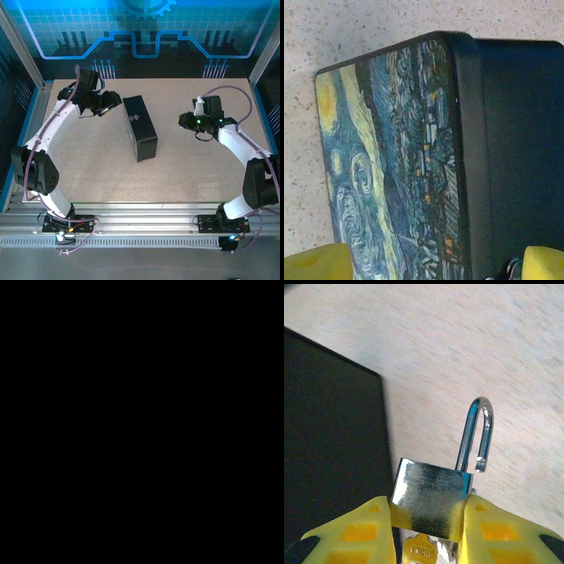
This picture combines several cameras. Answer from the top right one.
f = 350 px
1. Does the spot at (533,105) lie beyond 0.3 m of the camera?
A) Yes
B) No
B
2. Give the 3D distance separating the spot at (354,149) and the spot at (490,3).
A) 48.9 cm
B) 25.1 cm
B
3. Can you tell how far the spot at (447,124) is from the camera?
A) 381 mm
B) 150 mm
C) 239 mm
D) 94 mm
B
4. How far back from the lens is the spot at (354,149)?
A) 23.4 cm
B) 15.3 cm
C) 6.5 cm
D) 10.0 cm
A
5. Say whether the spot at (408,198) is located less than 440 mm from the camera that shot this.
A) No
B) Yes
B
